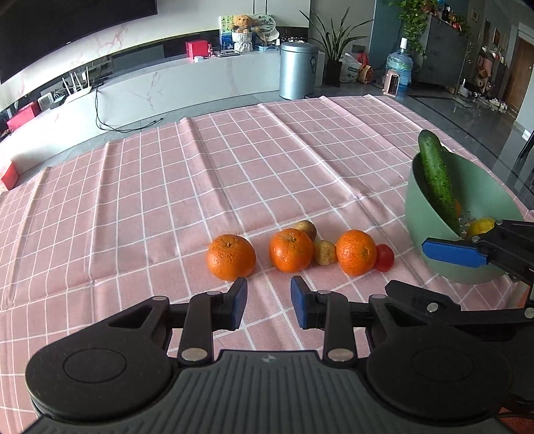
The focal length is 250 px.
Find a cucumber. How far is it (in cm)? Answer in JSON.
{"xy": [440, 187], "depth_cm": 24.6}
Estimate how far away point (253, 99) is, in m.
1.556
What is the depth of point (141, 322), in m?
0.076
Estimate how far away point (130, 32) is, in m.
1.099
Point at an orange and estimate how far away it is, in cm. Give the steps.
Location: (230, 256)
Opposite edges: (206, 254), (255, 261)
Size in pixels = sqrt((255 - 206)^2 + (261 - 254)^2) = 49 px
Physical size: about 4.7 cm
Distance from the camera = focal length * physical size / size in pixels = 250 * 4.7 / 49 = 24.0 cm
